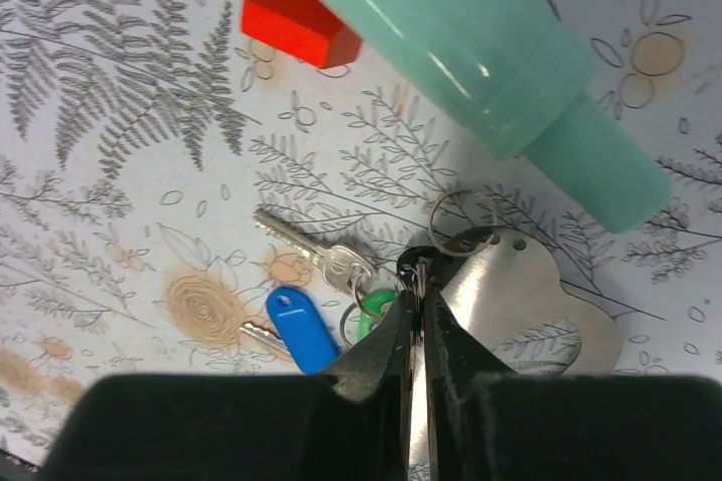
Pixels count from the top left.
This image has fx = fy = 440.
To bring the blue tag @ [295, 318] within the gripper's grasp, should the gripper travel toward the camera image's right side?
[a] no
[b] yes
a
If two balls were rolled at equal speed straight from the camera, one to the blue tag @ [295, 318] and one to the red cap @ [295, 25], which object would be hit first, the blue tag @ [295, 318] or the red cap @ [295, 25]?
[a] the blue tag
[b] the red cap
b
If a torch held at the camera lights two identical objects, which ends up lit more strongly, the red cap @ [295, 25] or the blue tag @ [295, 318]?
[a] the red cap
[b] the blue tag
a
